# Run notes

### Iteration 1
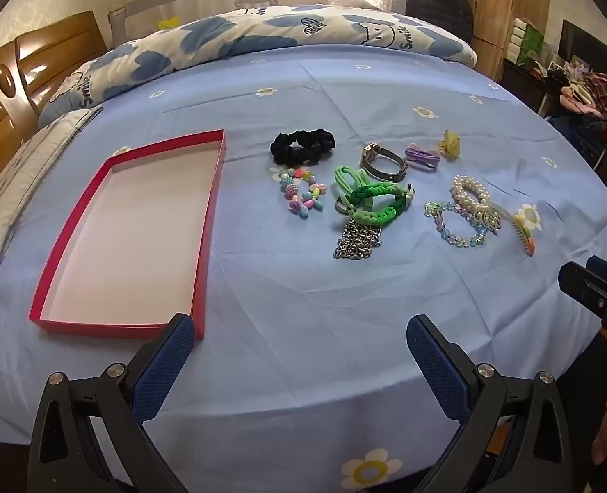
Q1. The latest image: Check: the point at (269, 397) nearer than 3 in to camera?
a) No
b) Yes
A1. a

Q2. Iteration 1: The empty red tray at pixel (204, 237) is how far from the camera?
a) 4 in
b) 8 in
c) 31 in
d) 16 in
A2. b


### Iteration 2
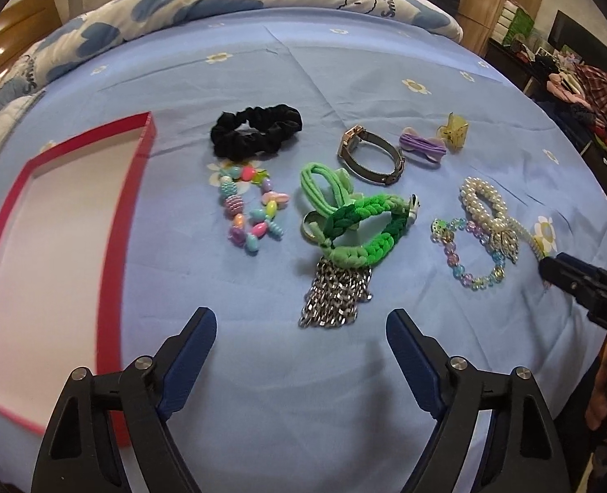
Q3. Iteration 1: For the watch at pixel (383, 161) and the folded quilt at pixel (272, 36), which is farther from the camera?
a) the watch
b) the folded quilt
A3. b

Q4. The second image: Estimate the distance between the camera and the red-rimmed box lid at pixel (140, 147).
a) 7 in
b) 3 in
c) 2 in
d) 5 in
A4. a

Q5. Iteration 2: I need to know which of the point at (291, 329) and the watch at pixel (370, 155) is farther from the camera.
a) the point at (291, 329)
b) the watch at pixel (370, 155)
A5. b

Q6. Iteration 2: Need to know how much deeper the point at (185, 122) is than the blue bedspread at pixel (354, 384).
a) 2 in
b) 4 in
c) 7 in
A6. b

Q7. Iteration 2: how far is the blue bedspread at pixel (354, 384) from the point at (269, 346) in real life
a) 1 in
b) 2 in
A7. b

